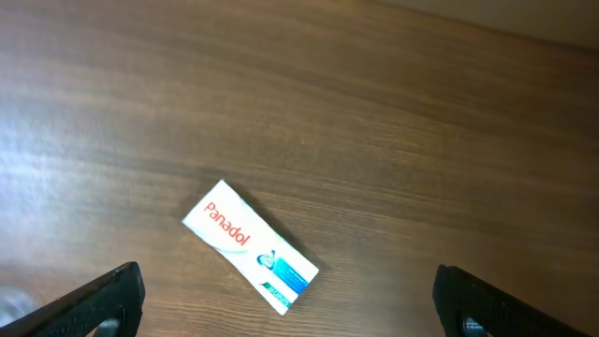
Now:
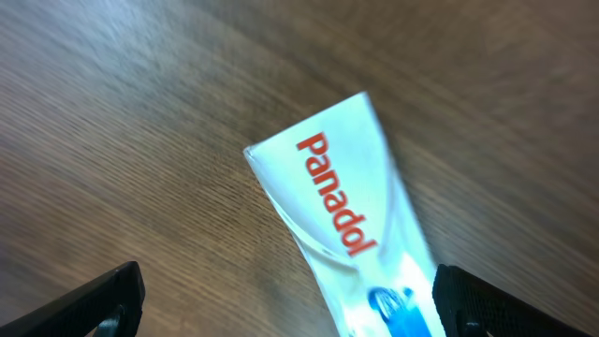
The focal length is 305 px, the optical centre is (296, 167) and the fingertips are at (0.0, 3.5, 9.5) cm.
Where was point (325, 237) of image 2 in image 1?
[227, 242]
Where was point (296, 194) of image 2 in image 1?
[209, 229]
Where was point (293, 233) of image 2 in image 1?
[214, 247]
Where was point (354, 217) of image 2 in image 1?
[236, 229]
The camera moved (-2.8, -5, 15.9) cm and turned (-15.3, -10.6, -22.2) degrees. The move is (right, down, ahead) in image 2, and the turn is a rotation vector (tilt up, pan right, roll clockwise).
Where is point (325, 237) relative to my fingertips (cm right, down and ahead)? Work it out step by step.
Match in image 1: (227, 242)
Lens distortion: small
Without the rotation = (227, 242) rotated by (15.3, 10.6, 22.2) degrees = (278, 141)
Parallax in y = 141 - 237 = -96 px
Pixels from centre = 141 - 167 = -26 px
Depth = (focal length * move down - pixels from centre * move ahead) / parallax = (305 * (-5) - (-26) * 15.9) / (-96) = (-1525 - (-413.4)) / (-96) = -1111.6 / (-96) = 11.6 cm
Right of the camera = (x - centre x) * depth / focal length = (325 - 296) * 11.6 / 305 = 1.1 cm
Down from the camera = (y - centre y) * depth / focal length = (237 - 167) * 11.6 / 305 = 2.7 cm
From the fingertips = (right, down, depth) - fingertips = (1.1, 2.7, 11.6) - (0.0, 3.5, 9.5) = (1.1, -0.8, 2.1) cm
Would the fingertips close on that exact spot? no
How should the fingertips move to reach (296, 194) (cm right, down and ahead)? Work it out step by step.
Match in image 1: (209, 229)
Lens distortion: small
Without the rotation = (209, 229) rotated by (15.3, 10.6, 22.2) degrees = (266, 123)
Parallax in y = 123 - 194 = -71 px
Pixels from centre = 123 - 167 = -44 px
Depth = (focal length * move down - pixels from centre * move ahead) / parallax = (305 * (-5) - (-44) * 15.9) / (-71) = (-1525 - (-699.6)) / (-71) = -825.4 / (-71) = 11.6 cm
Right of the camera = (x - centre x) * depth / focal length = (296 - 296) * 11.6 / 305 = 0.0 cm
Down from the camera = (y - centre y) * depth / focal length = (194 - 167) * 11.6 / 305 = 1.0 cm
From the fingertips = (right, down, depth) - fingertips = (0.0, 1.0, 11.6) - (0.0, 3.5, 9.5) = (0.0, -2.5, 2.1) cm
Would the fingertips close on that exact spot? no
